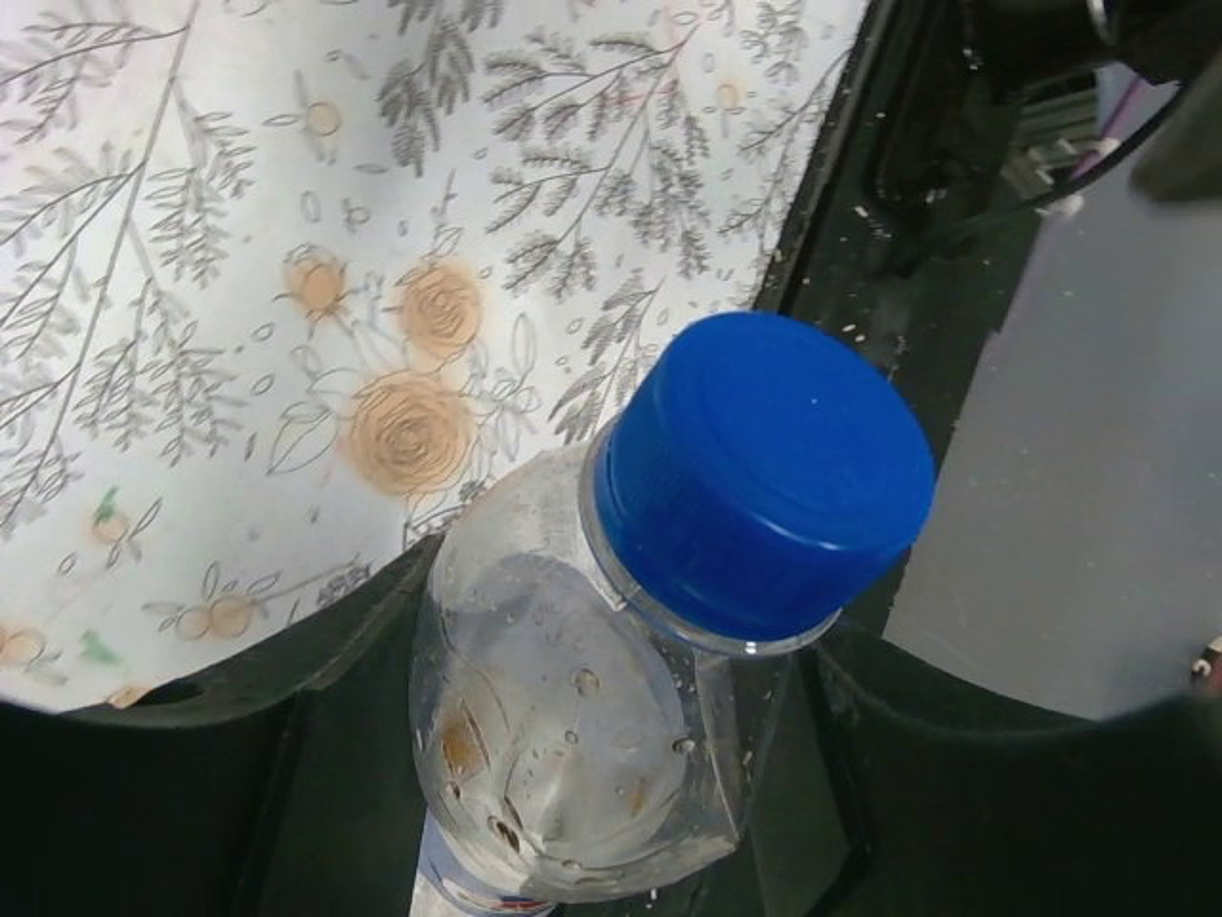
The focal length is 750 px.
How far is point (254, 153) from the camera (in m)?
0.212
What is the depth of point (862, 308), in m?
0.332
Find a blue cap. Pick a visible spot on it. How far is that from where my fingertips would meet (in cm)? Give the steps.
Where the fingertips would meet: pixel (589, 556), depth ≈ 14.9 cm
Blue cap: pixel (766, 467), depth ≈ 6.3 cm
Forward = object depth - fingertip depth = 6.3 - 14.9 = -8.6 cm
Right of the fingertips ≈ 1.6 cm
Down from the fingertips ≈ -1.8 cm
Distance = √(forward² + right² + down²) = √((-8.6)² + 1.6² + (-1.8)²) = 8.9 cm
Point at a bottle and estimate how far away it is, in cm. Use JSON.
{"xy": [621, 602], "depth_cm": 7.6}
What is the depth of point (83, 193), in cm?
19.5
